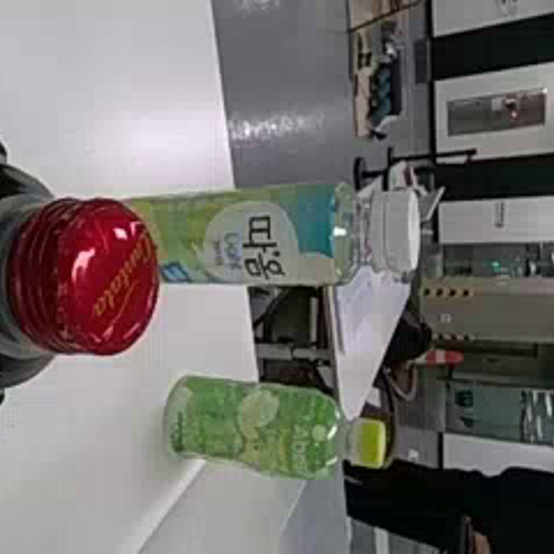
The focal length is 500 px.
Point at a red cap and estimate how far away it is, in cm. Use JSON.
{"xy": [84, 280], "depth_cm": 10.1}
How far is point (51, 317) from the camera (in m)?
0.101
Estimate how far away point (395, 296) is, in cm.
190.0
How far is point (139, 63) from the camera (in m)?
0.344
